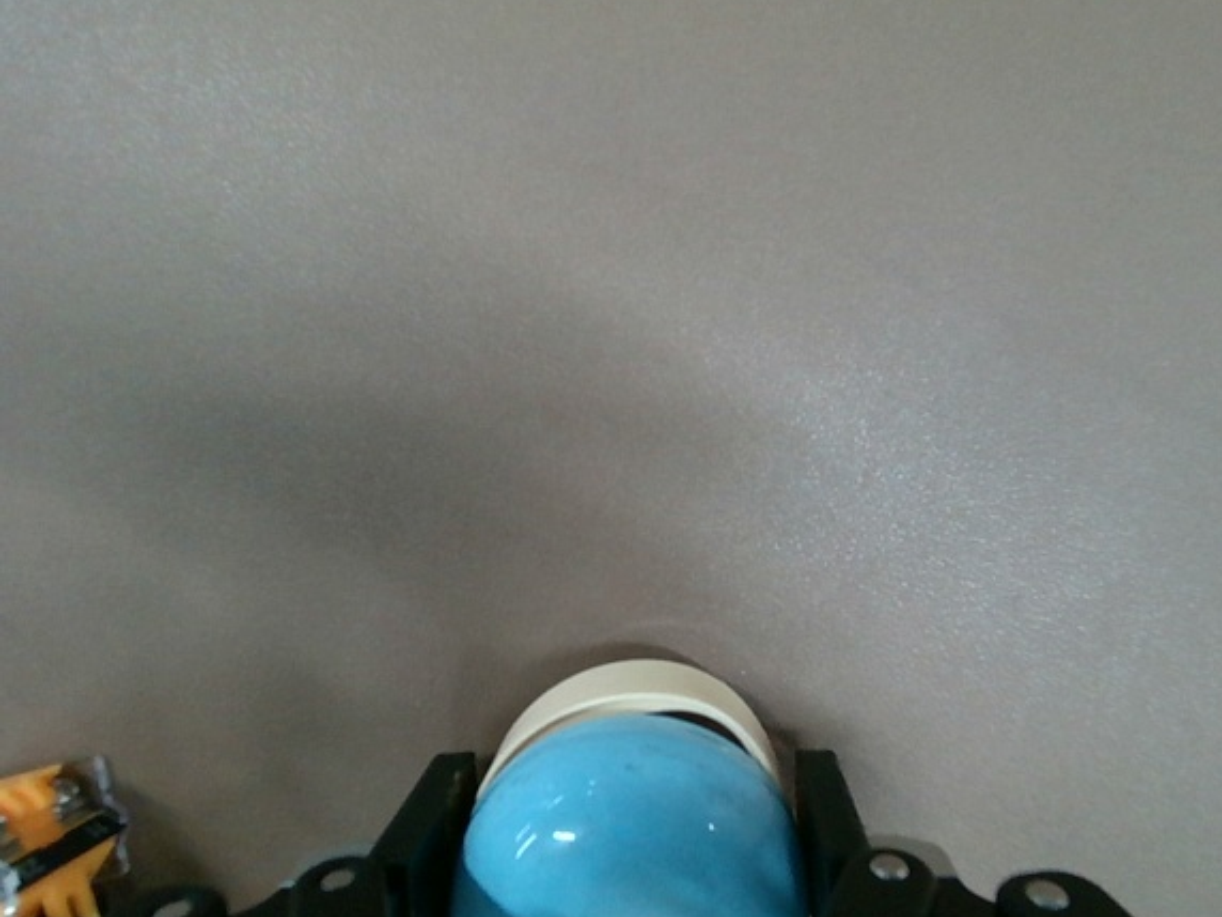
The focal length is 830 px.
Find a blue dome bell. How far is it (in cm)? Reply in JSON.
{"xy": [622, 845], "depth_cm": 12.2}
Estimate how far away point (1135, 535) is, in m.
0.160
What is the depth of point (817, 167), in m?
0.154
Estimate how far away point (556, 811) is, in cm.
12.6
